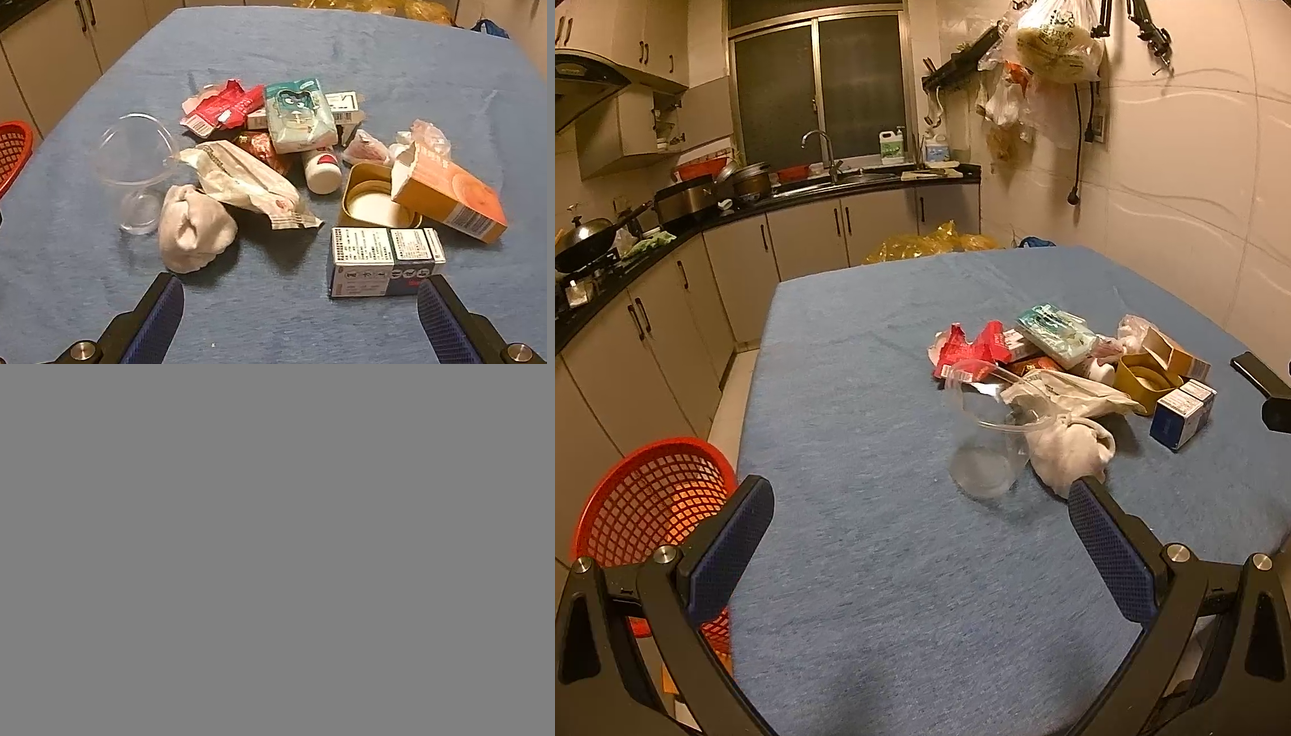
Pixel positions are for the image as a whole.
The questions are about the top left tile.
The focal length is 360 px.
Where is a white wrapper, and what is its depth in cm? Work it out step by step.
Location: (248, 186)
Edge pixels: (184, 149), (319, 226)
Apparent size = sqrt((319 - 184)**2 + (226 - 149)**2) = 155 px
True size ~ 12.6 cm
Distance from the camera = focal length * true size / apparent size = 360 * 12.6 / 155 = 29.3 cm
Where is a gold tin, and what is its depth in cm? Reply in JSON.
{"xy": [375, 200], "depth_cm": 29.4}
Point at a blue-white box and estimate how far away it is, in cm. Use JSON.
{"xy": [385, 259], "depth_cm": 22.5}
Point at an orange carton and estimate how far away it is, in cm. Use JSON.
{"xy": [453, 196], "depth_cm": 25.3}
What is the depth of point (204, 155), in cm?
28.1
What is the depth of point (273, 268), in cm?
26.1
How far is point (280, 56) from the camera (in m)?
0.48
